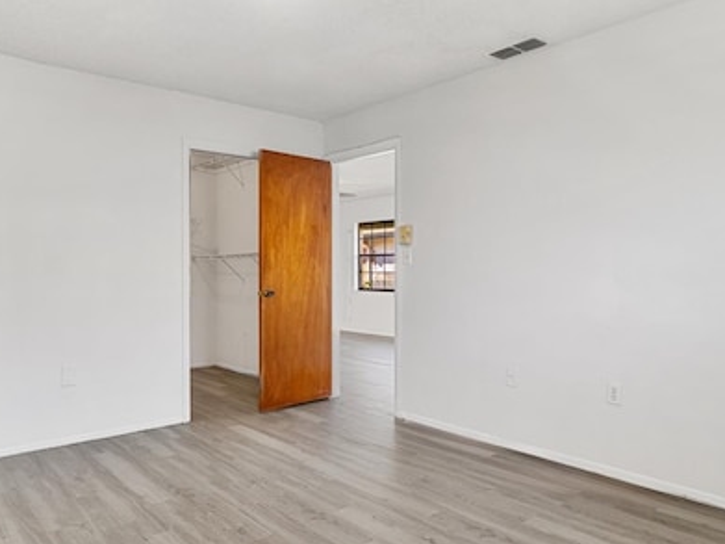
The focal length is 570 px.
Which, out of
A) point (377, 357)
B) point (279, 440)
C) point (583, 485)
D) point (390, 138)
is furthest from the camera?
point (377, 357)

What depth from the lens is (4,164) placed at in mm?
3339

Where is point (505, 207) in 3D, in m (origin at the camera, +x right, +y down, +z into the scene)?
(0.92, -0.43, 3.89)

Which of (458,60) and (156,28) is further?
(458,60)

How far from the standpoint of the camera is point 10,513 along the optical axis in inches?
100

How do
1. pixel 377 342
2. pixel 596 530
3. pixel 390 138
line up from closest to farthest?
pixel 596 530 < pixel 390 138 < pixel 377 342

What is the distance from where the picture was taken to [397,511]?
110 inches

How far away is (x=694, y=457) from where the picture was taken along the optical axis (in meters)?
3.09

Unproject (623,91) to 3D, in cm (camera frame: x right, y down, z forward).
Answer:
(142, -99, 333)

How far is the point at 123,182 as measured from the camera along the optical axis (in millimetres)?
3888

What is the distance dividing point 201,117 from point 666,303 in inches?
133

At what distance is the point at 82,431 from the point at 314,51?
2943mm

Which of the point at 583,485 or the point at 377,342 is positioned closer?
the point at 583,485

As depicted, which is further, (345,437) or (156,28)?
(345,437)

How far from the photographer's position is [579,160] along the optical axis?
3.53m

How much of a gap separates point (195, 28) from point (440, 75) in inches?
69.7

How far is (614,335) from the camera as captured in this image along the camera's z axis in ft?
11.1

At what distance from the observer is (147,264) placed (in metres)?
4.02

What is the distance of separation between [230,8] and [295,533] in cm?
257

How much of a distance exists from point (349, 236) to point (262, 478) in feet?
26.4

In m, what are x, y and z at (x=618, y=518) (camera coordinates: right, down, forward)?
(1.19, 1.16, 2.82)

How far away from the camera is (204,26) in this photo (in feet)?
10.1

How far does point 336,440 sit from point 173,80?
2782 mm
